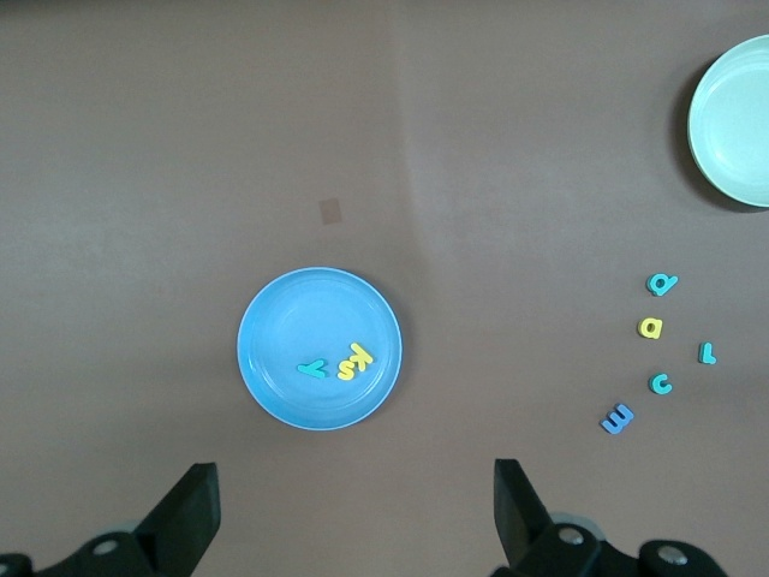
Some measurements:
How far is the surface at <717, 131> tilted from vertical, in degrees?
roughly 89 deg
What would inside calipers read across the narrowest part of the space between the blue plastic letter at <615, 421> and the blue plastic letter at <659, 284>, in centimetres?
roughly 14.1 centimeters
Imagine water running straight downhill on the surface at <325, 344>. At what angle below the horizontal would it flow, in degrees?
roughly 1 deg
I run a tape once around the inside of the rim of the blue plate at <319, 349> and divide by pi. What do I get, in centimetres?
roughly 18.6 centimeters
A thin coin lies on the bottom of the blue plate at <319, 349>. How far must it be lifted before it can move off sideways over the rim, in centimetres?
roughly 1.8 centimeters
